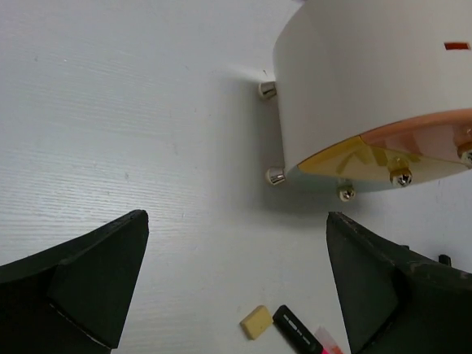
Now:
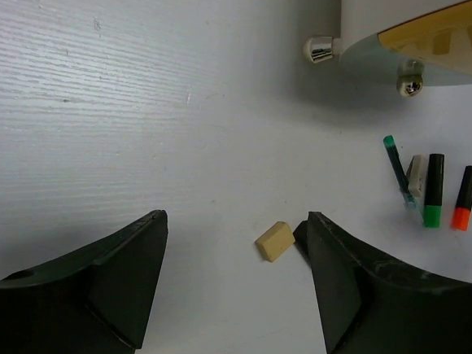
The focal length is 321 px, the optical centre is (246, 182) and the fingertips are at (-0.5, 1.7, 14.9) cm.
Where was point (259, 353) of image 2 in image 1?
out of view
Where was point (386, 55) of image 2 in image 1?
[312, 176]
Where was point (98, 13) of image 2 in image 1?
[128, 169]
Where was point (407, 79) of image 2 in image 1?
[342, 189]
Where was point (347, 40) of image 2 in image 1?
[287, 168]
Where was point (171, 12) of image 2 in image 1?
[172, 163]
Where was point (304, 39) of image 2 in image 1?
[265, 170]
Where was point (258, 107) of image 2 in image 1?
[236, 218]
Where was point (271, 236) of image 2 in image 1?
[252, 316]
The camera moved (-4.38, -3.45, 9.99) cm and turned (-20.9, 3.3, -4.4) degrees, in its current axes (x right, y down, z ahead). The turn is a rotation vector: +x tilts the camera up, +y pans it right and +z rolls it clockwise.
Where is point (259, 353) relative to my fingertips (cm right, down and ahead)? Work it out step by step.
Match in image 1: out of view, so can't triangulate
Depth ≈ 30.2 cm
Right of the camera ≈ 1.2 cm
Down from the camera ≈ 16.3 cm
From the fingertips = (right, down, depth) - fingertips = (1.2, 16.3, 30.2) - (-0.5, 1.7, 14.9) = (1.7, 14.6, 15.3) cm
Is that point where the fingertips would close? no
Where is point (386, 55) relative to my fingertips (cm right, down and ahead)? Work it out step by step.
Match in image 1: (312, 176)
Lens distortion: small
With the camera's turn undone = (312, 176) rotated by (20.9, -3.3, 4.4) degrees = (302, 58)
Disparity in x = 302 - 386 = -84 px
Pixels from centre = 302 - 246 = 56 px
Depth = (focal length · move right - pixels from centre · move ahead) / disparity = (321 · (-4.38) - 56 · 9.99) / (-84) = (-1405.98 - 559.44) / (-84) = -1965.42 / (-84) = 23.4 cm
Right of the camera ≈ 10.4 cm
Down from the camera ≈ -9.4 cm
From the fingertips = (right, down, depth) - fingertips = (10.4, -9.4, 23.4) - (-0.5, 1.7, 14.9) = (10.9, -11.1, 8.5) cm
Is that point where the fingertips would close? no
